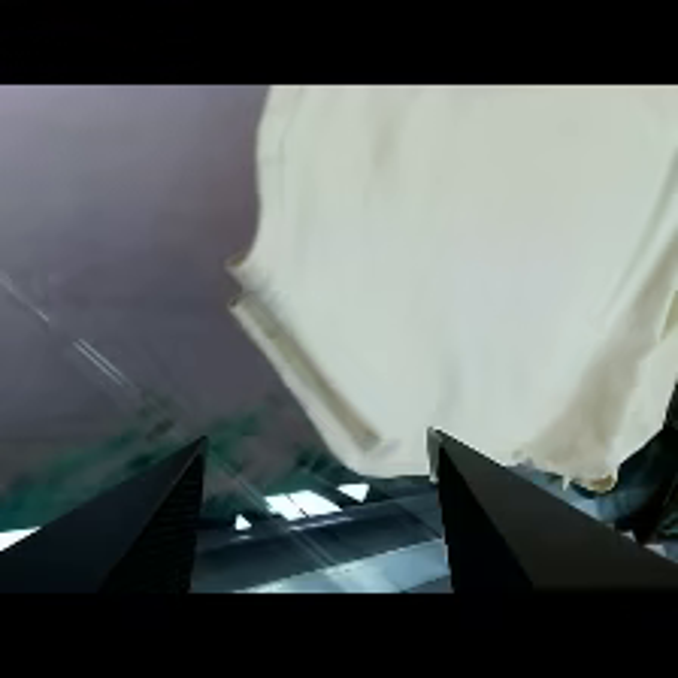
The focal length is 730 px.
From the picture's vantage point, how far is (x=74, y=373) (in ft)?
0.892

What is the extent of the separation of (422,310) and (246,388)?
0.361ft

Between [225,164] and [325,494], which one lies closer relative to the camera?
[225,164]

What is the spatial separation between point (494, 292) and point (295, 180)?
0.175m

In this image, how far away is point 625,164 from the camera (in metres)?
0.458

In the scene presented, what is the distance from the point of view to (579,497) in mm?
750

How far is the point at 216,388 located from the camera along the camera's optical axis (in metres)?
0.325

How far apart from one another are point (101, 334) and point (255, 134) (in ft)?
0.316

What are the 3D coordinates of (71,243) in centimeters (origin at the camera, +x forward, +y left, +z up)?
(24.8, 8.4, 3.7)

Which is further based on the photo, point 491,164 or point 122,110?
point 491,164

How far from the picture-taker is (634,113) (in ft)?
1.438

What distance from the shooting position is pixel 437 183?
351 mm

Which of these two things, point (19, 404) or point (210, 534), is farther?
point (210, 534)

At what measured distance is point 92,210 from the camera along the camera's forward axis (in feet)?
0.814

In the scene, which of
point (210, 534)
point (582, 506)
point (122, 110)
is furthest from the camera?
point (582, 506)

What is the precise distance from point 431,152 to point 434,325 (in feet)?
0.336

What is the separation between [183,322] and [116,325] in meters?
0.030

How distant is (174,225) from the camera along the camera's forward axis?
27.3 centimetres

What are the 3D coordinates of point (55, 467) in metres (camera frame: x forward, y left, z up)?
(0.284, 0.102, -0.046)

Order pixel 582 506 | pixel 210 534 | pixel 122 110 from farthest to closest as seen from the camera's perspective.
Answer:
1. pixel 582 506
2. pixel 210 534
3. pixel 122 110

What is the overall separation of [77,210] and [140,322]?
5.4cm

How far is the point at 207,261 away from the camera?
29.1 centimetres

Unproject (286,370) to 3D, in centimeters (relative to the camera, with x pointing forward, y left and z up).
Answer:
(35.1, 1.5, -1.0)
